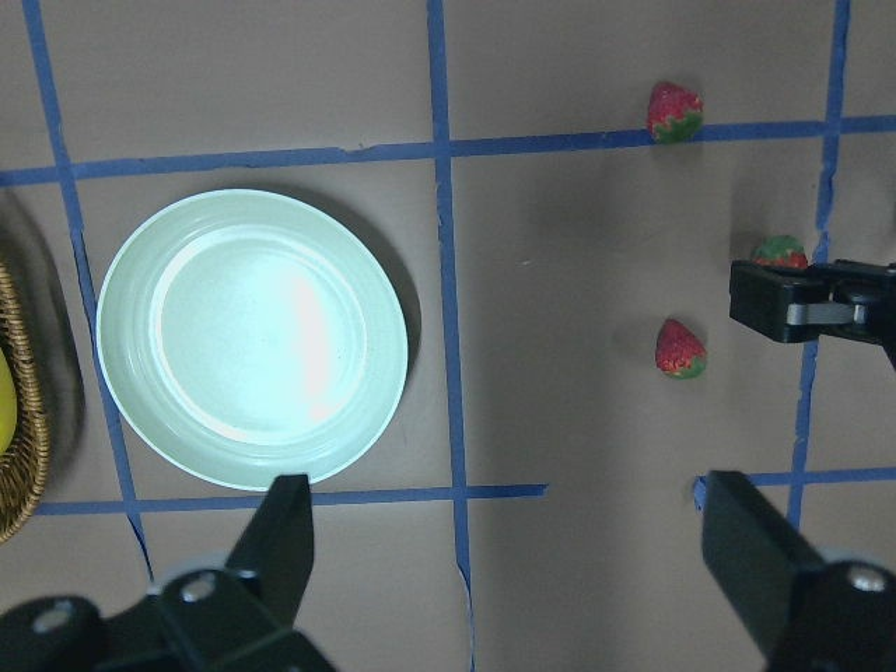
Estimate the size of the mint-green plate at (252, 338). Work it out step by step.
Physical size ≈ 19.7 cm
Opposite edges: (97, 340), (406, 340)
Apparent size = 406 - 97 = 309 px
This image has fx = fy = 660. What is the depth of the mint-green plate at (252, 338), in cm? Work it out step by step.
Depth = focal length * physical size / apparent size = 660 * 19.7 / 309 = 42.1 cm
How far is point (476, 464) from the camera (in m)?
0.463
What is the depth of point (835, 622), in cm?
9.2
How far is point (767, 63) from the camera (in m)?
0.389
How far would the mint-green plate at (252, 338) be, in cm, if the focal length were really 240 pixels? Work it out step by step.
Depth = focal length * physical size / apparent size = 240 * 19.7 / 309 = 15.3 cm
